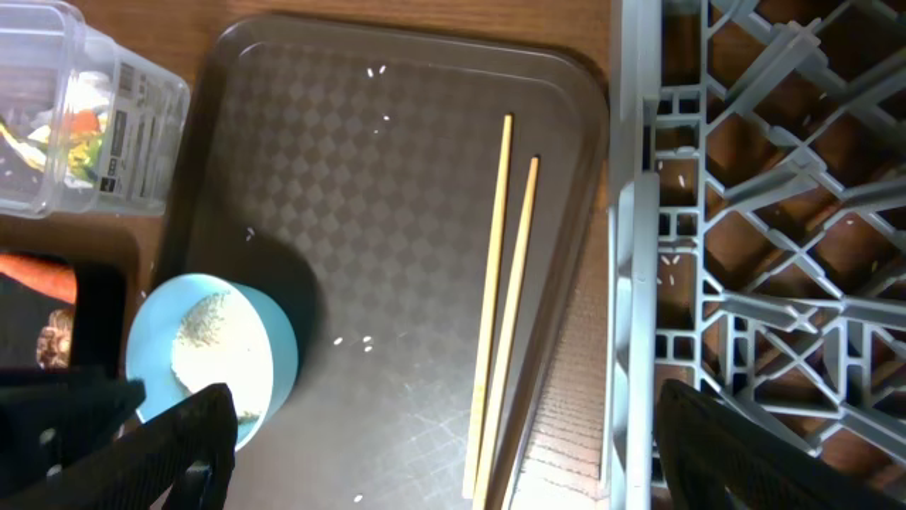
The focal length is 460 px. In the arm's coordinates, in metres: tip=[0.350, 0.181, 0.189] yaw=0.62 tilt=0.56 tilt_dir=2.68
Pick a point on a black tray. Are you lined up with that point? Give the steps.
Black tray: pixel (331, 199)
Going straight down, the gripper lands at: (540, 328)
Gap right in the image ≈ -0.143 m
Gap up in the image ≈ 0.086 m
Image right, in the arm's axes = (cos(yaw), sin(yaw)) = (cos(0.62), sin(0.62)) = (0.814, 0.581)
Image up, in the arm's axes = (-sin(yaw), cos(yaw)) = (-0.581, 0.814)
Move = gap right * image right + gap up * image up = -0.143 * (0.814, 0.581) + 0.086 * (-0.581, 0.814) = (-0.166, -0.013) m
Target = tip + move = (0.350, 0.181) + (-0.166, -0.013) = (0.184, 0.168) m
Distance to move = sqrt((-0.166)^2 + (-0.013)^2) = 0.167 m
Lined up (within 0.02 m)? 0.167 >= 0.02, so no
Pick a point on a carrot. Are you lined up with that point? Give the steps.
Carrot: pixel (48, 276)
Going straight down, the gripper lands at: (540, 328)
Gap right in the image ≈ -0.387 m
Gap up in the image ≈ 0.031 m
Image right, in the arm's axes = (cos(yaw), sin(yaw)) = (cos(0.62), sin(0.62)) = (0.814, 0.581)
Image up, in the arm's axes = (-sin(yaw), cos(yaw)) = (-0.581, 0.814)
Move = gap right * image right + gap up * image up = -0.387 * (0.814, 0.581) + 0.031 * (-0.581, 0.814) = (-0.333, -0.200) m
Target = tip + move = (0.350, 0.181) + (-0.333, -0.200) = (0.017, -0.019) m
Distance to move = sqrt((-0.333)^2 + (-0.200)^2) = 0.388 m
Lined up (within 0.02 m)? 0.388 >= 0.02, so no
